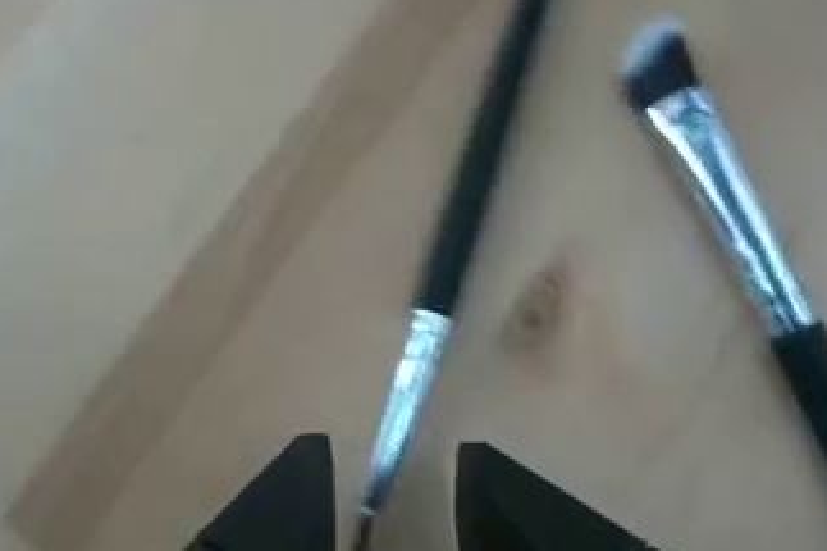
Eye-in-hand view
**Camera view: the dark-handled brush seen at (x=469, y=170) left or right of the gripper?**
right

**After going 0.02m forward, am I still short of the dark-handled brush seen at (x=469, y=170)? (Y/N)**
Y

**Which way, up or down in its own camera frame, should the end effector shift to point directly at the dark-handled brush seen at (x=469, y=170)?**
up

